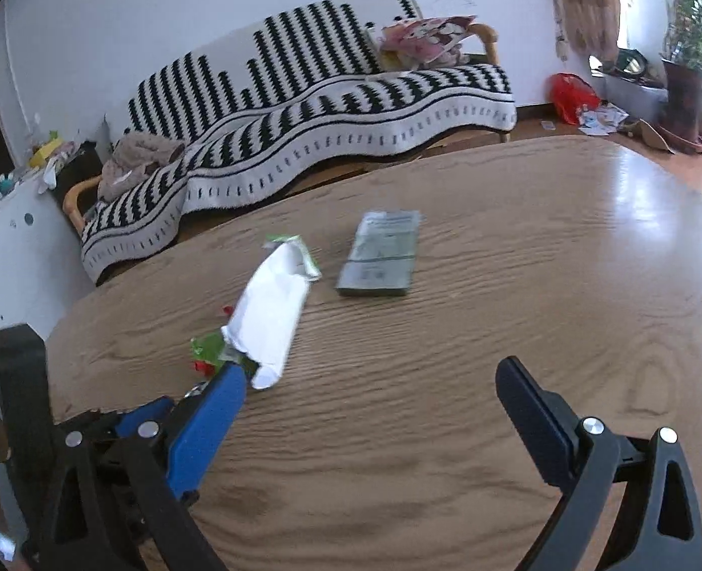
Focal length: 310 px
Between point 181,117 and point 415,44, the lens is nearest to point 415,44.
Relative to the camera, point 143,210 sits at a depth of 31.7 inches.
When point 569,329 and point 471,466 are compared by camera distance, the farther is point 569,329.
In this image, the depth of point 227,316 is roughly 11.0 inches.
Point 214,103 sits 42.7 inches from the camera.
